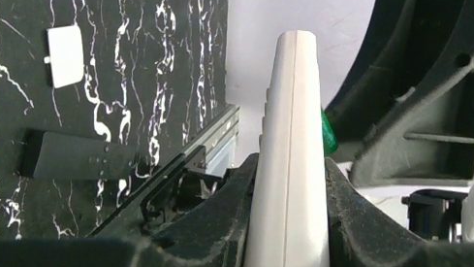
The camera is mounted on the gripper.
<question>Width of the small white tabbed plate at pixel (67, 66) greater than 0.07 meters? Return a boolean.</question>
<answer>false</answer>
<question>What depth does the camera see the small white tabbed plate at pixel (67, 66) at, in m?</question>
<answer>0.354 meters</answer>
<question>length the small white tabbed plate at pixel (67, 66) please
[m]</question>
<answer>0.048 meters</answer>
